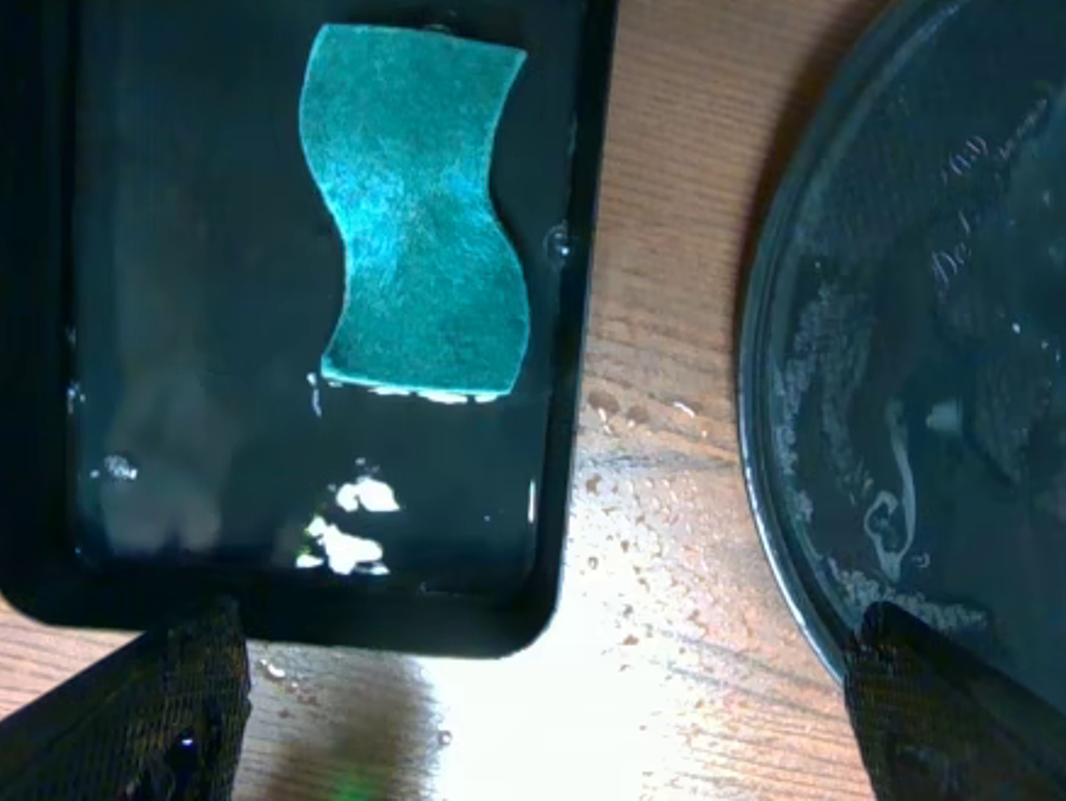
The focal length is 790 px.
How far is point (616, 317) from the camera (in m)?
0.291
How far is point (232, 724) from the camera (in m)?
0.093
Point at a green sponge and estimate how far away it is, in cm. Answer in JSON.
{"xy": [405, 86], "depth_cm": 24.5}
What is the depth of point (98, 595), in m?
0.275
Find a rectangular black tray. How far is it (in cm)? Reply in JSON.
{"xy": [161, 237], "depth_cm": 27.6}
